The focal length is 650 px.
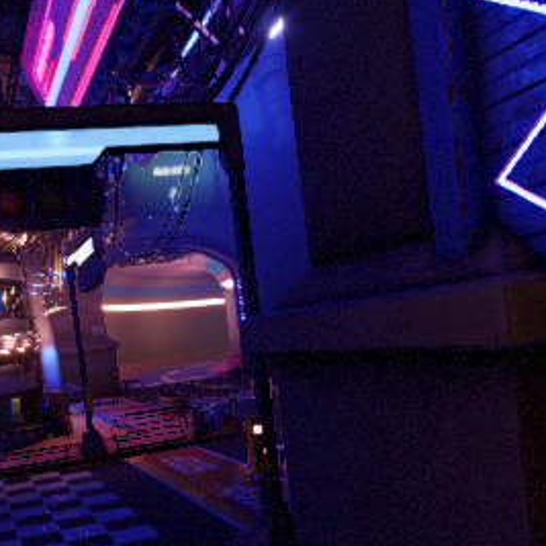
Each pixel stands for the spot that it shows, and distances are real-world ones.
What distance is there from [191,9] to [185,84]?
3.76 metres

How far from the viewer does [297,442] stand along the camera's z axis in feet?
26.9

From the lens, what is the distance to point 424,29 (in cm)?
615

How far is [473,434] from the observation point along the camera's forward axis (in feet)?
18.4

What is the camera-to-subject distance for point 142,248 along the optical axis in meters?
52.3

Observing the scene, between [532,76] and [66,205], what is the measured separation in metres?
6.05

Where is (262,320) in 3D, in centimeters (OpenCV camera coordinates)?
(-17, 62, 819)

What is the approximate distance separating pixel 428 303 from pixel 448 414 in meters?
1.02

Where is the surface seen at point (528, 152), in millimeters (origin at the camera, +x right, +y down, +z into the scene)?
(1824, -834, 5563)

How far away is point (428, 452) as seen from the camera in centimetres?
608

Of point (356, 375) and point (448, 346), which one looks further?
point (356, 375)

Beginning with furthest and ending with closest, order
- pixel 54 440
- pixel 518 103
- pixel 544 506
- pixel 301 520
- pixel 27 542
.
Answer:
pixel 54 440, pixel 27 542, pixel 301 520, pixel 518 103, pixel 544 506

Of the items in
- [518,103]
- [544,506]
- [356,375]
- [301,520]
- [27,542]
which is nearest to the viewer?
[544,506]

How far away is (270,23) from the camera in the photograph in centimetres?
1334

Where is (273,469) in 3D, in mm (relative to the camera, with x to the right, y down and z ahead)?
(-29, 3082, 10029)

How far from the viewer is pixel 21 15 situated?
72.9ft

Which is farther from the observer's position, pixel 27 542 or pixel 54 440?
pixel 54 440

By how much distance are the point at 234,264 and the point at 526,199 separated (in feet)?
171

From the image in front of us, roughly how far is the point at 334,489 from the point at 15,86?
26.0 m

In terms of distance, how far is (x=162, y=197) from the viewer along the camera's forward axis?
50272 mm

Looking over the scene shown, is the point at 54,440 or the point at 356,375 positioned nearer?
the point at 356,375

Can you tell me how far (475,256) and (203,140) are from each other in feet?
18.2

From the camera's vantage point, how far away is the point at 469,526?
5.68m
